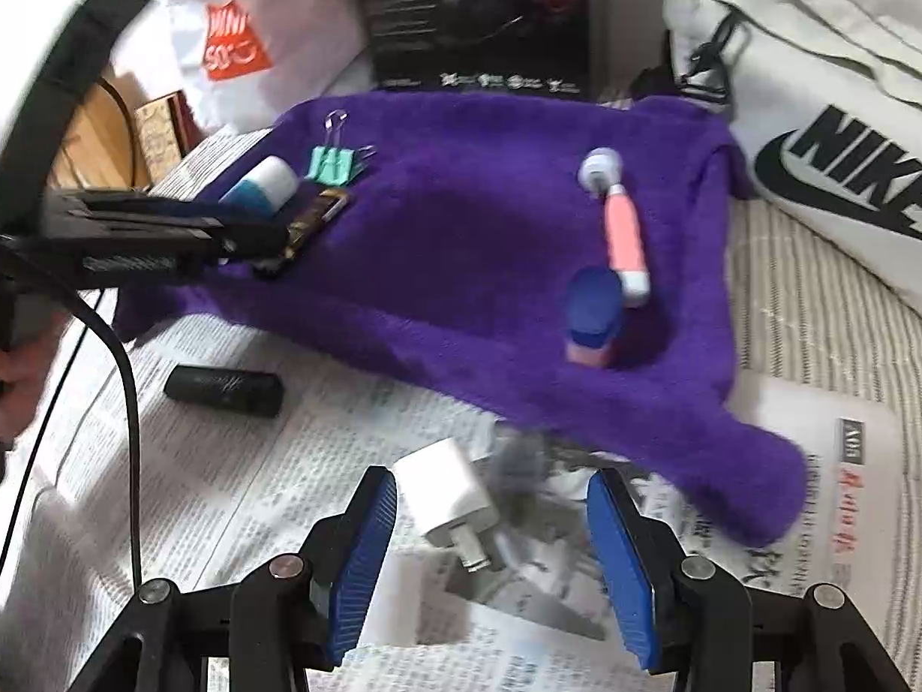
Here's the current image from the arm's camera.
**Question:** I'm about to grab the white charger plug at (451, 505). How wide is it?
**Answer:** 26 mm

**Question:** As seen in the photo, which lies farther from the camera: the white charger plug at (451, 505) or the pink-handled roller at (601, 169)?
Options: the white charger plug | the pink-handled roller
**Answer:** the pink-handled roller

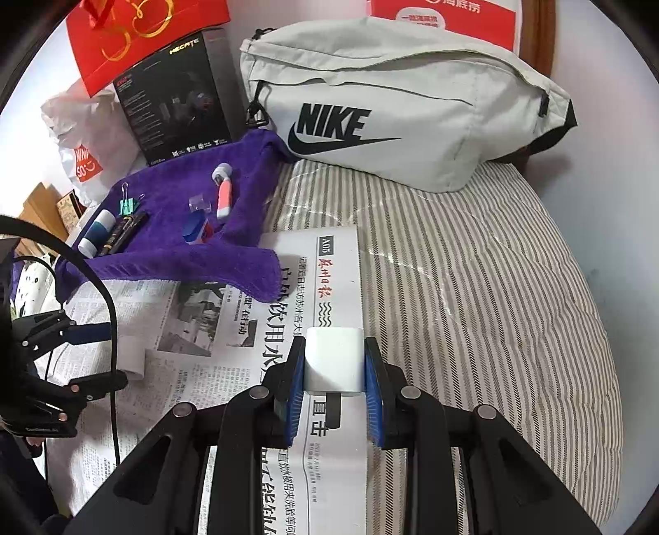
**Question:** As seen in the photo, which lies farther from the camera: the white roll at (333, 350) or the purple towel at (232, 259)?
Options: the purple towel | the white roll
**Answer:** the purple towel

